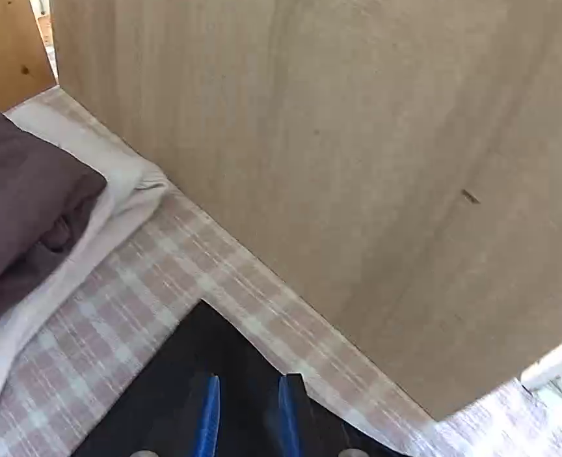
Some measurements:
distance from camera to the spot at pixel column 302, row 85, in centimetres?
20.9 cm
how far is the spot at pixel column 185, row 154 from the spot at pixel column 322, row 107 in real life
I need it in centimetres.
14.6 cm
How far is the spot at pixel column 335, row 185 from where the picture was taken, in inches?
9.0 in
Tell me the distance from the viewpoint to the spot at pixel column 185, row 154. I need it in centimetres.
31.5 cm
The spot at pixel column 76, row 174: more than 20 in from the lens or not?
no
